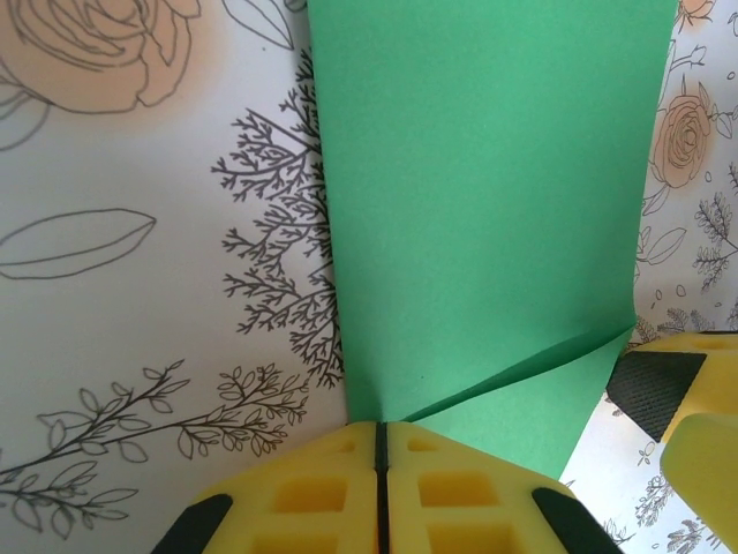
Q: Estimate how far from the lens the spot at (546, 291) is. Use centimetres. Leave out the unit.
A: 11
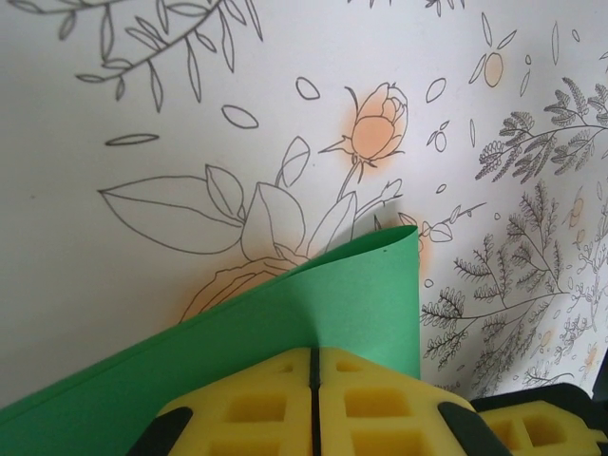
Q: Estimate how far from the lens the spot at (468, 120) is. Use centimetres. Leave out the unit.
A: 11
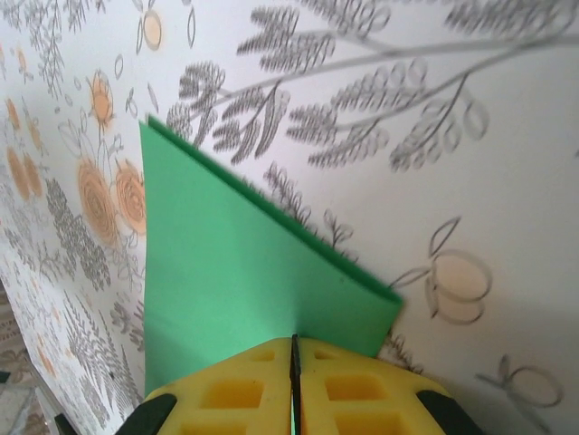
Q: Estimate how far from the lens the spot at (265, 73) is. Use centimetres. Leave out the unit.
A: 7
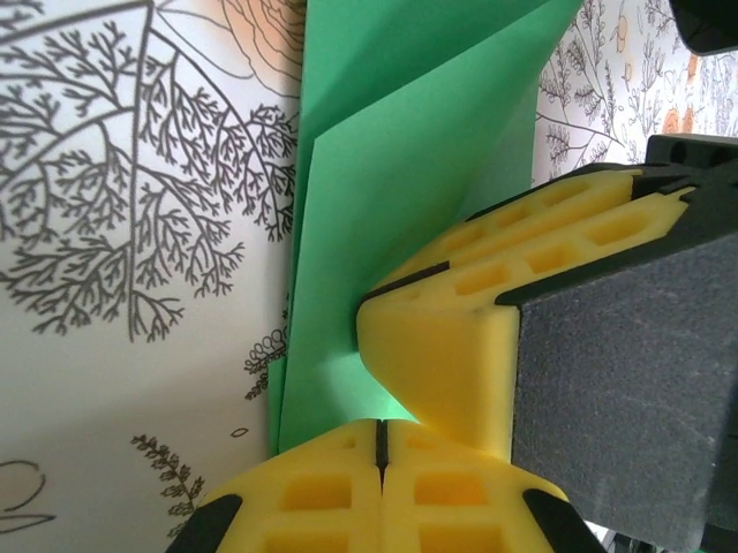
Q: Estimate how far from the lens the spot at (177, 377) is. Use centimetres. Leave out the unit.
A: 7
